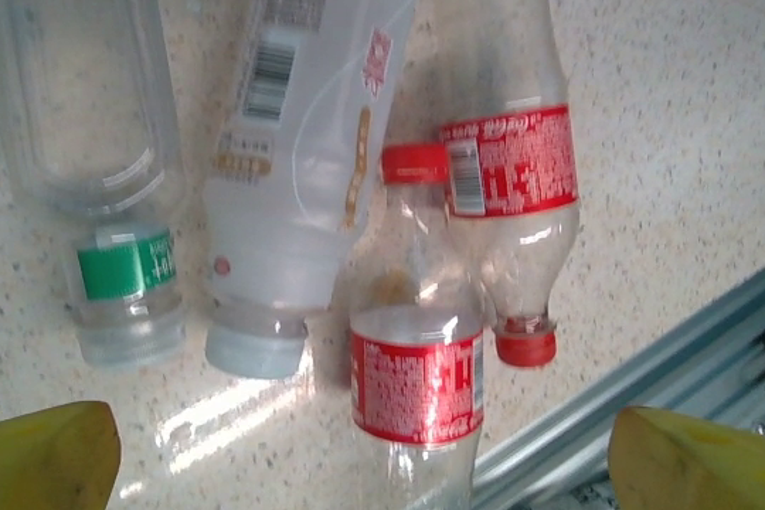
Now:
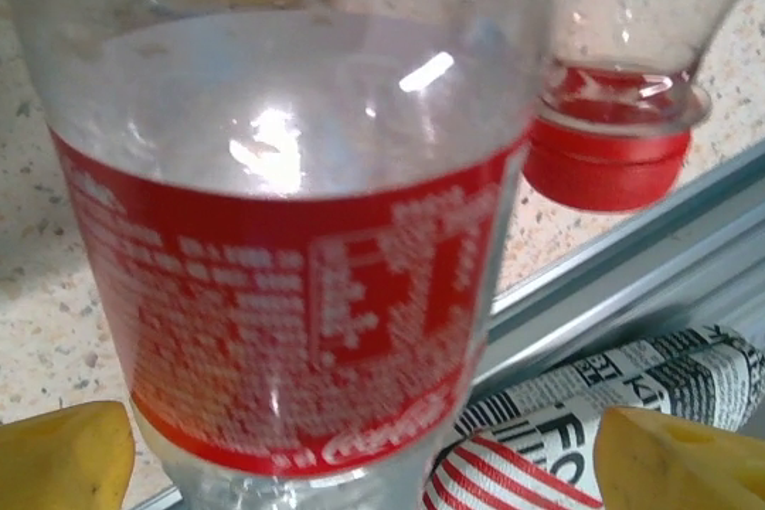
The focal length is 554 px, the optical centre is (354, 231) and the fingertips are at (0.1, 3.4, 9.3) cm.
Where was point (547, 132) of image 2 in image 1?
[502, 339]
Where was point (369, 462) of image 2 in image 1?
[443, 443]
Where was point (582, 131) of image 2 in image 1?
[513, 336]
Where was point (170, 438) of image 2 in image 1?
[379, 436]
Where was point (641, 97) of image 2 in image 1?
[531, 323]
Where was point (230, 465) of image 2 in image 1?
[400, 440]
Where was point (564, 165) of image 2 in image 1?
[510, 349]
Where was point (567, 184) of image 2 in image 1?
[512, 355]
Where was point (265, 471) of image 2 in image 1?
[411, 441]
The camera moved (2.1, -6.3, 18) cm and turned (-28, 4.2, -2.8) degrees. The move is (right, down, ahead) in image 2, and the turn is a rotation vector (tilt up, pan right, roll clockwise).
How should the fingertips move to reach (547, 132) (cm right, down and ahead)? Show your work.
Match in image 1: (502, 339)
Lens distortion: small
With the camera's turn undone = (502, 339) rotated by (28, -4.2, 2.8) degrees = (463, 69)
Shift in x = 463 − 547 = -84 px
Pixels from centre = 463 − 354 = 109 px
Depth = (focal length × move right − pixels from centre × move ahead) / shift = (554 × 2.1 − 109 × 18) / (-84) = (1163.4 − 1962) / (-84) = -798.6 / (-84) = 9.5 cm
Right of the camera = (x − centre x) × depth / focal length = (547 − 354) × 9.5 / 554 = 3.3 cm
Down from the camera = (y − centre y) × depth / focal length = (132 − 231) × 9.5 / 554 = -1.7 cm
Offset = (right, down, depth) − fingertips = (3.3, -1.7, 9.5) − (0.1, 3.4, 9.3) = (3.2, -5.1, 0.2) cm
Between the fingers? no
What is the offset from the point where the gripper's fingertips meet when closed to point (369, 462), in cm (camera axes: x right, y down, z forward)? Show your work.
Match in image 1: (443, 443)
Lens distortion: small
With the camera's turn undone = (443, 443) rotated by (28, -4.2, 2.8) degrees = (394, 165)
Shift in y = 165 − 462 = -297 px
Pixels from centre = 165 − 231 = -66 px
Depth = (focal length × move down − pixels from centre × move ahead) / shift = (554 × (-6.3) − (-66) × 18) / (-297) = (-3490.2 − (-1188)) / (-297) = -2302.2 / (-297) = 7.8 cm
Right of the camera = (x − centre x) × depth / focal length = (369 − 354) × 7.8 / 554 = 0.2 cm
Down from the camera = (y − centre y) × depth / focal length = (462 − 231) × 7.8 / 554 = 3.3 cm
Offset = (right, down, depth) − fingertips = (0.2, 3.3, 7.8) − (0.1, 3.4, 9.3) = (0.1, -0.1, -1.5) cm
Between the fingers? yes
